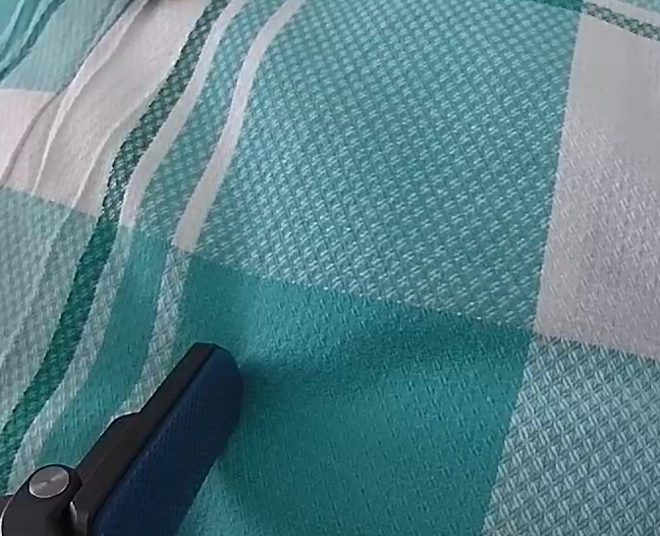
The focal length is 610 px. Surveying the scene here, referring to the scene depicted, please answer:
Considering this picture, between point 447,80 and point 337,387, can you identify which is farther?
point 447,80

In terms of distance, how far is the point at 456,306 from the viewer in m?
0.104

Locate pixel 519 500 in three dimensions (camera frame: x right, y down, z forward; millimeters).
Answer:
(28, 38, 88)

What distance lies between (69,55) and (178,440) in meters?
0.132

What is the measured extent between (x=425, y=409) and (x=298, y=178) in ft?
0.180

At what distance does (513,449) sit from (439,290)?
3.1 centimetres

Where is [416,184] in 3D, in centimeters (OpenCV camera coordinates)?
(1.7, -1.6, 11.7)

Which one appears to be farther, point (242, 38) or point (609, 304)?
point (242, 38)

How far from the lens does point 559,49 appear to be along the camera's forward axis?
0.402ft

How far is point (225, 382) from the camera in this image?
0.351 feet

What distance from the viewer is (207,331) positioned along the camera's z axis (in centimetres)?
11.8

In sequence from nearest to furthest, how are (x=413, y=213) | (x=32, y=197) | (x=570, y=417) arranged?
1. (x=570, y=417)
2. (x=413, y=213)
3. (x=32, y=197)

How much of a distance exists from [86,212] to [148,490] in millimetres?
78

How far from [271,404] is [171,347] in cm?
2.5

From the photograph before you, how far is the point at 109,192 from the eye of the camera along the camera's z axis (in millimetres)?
139

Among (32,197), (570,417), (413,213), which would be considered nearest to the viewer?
(570,417)

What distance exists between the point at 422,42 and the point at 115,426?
10.5cm

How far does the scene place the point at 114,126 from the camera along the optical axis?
0.149m

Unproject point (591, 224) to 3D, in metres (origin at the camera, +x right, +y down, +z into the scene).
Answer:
(0.047, -0.007, 0.102)

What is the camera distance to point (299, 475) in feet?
0.334

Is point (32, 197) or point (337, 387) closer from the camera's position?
point (337, 387)

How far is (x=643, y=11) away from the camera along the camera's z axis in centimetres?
12.2

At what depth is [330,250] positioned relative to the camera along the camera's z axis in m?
0.116
